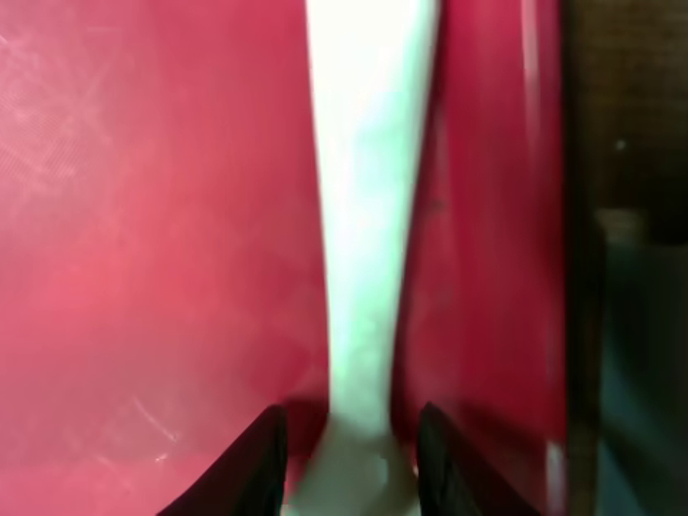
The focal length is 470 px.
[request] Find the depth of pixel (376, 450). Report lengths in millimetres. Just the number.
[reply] 92
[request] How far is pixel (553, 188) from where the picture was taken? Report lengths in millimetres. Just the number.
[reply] 78
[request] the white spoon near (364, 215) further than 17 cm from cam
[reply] nope
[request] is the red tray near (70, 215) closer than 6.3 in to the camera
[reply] yep
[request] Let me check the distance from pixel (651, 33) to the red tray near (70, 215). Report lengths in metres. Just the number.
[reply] 0.112
